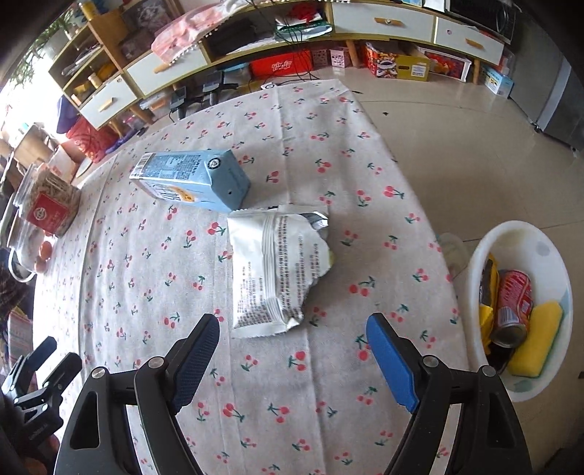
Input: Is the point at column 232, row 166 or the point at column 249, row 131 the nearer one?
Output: The point at column 232, row 166.
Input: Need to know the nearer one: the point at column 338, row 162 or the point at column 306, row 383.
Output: The point at column 306, row 383, it seems.
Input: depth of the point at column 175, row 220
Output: 7.9 inches.
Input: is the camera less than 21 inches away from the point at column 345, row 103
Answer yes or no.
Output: yes
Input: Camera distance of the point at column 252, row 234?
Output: Looks like 6.0 inches.
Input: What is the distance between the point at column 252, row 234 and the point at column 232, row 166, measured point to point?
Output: That's roughly 2.2 inches.
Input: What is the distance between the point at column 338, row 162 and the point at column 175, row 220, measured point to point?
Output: Close to 6.6 inches.
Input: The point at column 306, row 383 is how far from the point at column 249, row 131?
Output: Close to 9.7 inches.
